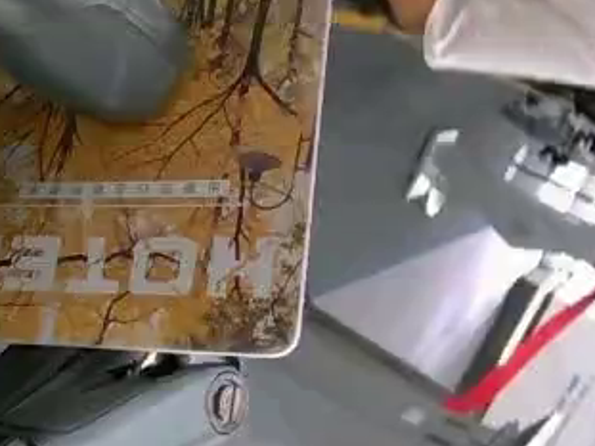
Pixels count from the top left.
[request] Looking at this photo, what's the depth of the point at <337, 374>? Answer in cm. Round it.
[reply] 153 cm
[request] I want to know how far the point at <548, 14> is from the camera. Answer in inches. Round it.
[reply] 37 in
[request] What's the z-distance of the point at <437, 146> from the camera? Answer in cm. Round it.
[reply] 371 cm
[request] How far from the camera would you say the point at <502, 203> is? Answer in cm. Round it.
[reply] 356 cm
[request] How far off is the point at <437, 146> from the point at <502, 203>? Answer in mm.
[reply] 378 mm
